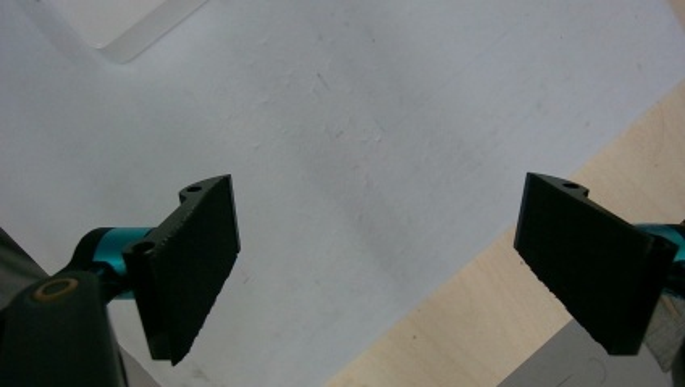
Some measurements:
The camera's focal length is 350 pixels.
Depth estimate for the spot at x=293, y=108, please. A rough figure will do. 255 millimeters.
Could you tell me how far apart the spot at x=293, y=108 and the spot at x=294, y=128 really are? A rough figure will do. 14 millimeters.
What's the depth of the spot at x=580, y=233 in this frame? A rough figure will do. 79 millimeters.
